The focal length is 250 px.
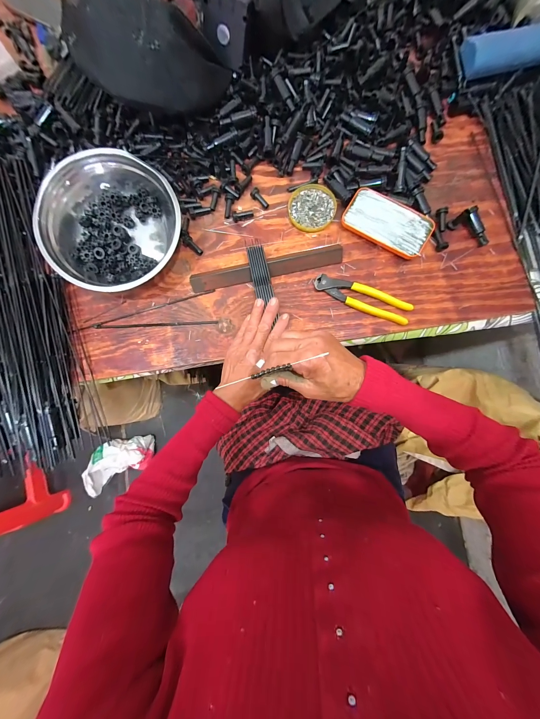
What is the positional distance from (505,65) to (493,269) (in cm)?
34.3

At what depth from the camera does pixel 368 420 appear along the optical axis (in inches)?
19.64

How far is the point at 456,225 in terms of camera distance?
0.43 m

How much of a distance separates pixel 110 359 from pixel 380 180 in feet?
1.85

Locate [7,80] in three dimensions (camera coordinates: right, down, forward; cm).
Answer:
(-52.9, -56.2, 50.0)

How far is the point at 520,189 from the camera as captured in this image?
17.00 inches

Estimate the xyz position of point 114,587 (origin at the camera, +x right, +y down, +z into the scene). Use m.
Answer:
(-0.156, 0.229, 0.249)

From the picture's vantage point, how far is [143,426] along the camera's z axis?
1178mm

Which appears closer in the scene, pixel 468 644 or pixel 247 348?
pixel 468 644

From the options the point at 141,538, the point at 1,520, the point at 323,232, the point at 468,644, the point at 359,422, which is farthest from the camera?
the point at 1,520

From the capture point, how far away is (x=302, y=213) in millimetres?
450

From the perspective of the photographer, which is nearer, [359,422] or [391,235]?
[391,235]

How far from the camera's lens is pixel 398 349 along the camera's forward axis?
3.854 feet

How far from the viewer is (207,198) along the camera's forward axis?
0.46 meters

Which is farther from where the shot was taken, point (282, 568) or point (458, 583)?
point (282, 568)

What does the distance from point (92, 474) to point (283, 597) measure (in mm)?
1169

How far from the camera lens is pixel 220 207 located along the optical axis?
1.524 feet

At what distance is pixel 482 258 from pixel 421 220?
12.6 cm

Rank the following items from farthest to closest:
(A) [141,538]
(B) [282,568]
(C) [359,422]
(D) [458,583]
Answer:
(C) [359,422], (A) [141,538], (B) [282,568], (D) [458,583]

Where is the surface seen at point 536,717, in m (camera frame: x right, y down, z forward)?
(0.133, 0.179, 0.124)

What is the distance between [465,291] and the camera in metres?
0.42

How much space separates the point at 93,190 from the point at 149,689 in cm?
62.9

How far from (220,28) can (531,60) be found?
0.52 metres
